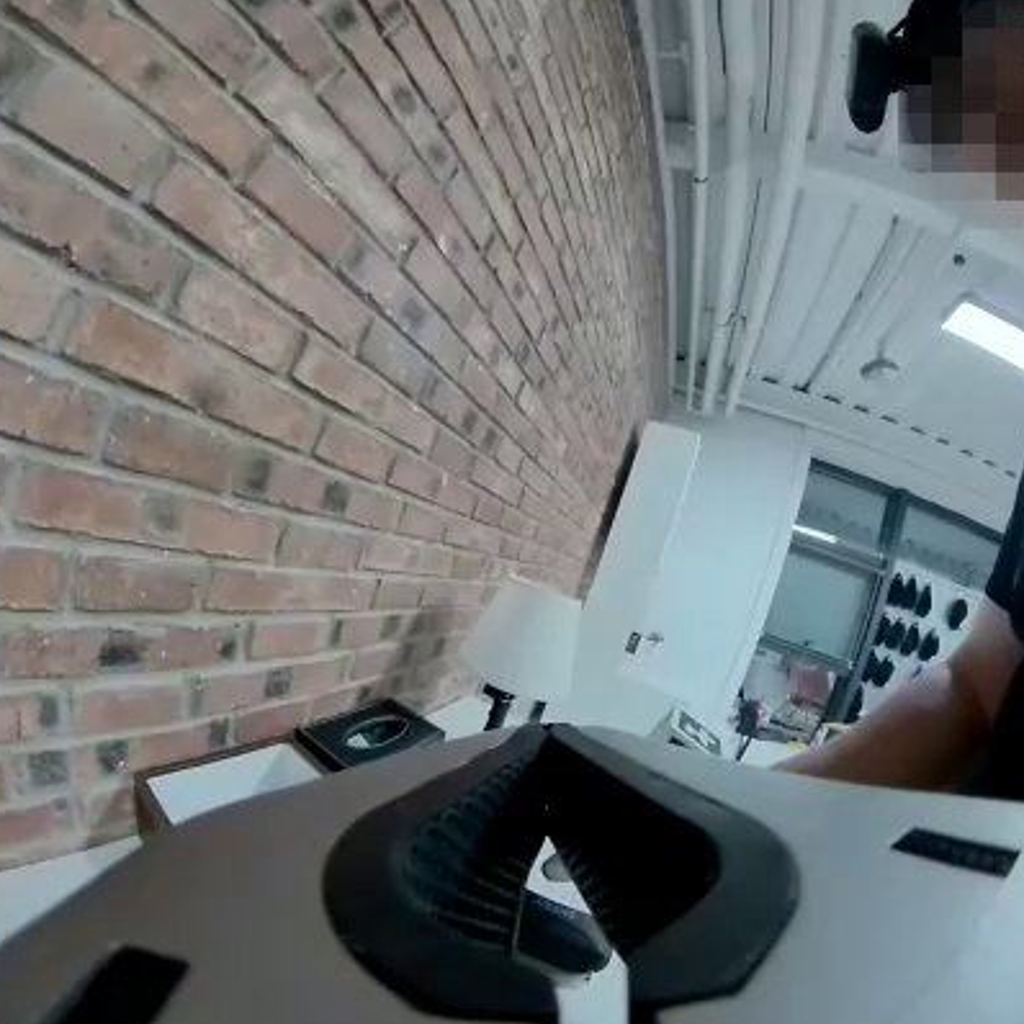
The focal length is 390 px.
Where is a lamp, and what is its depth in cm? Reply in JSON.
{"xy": [521, 644], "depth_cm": 61.5}
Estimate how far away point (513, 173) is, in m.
0.474
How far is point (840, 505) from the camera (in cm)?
280.1
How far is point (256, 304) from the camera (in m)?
0.260
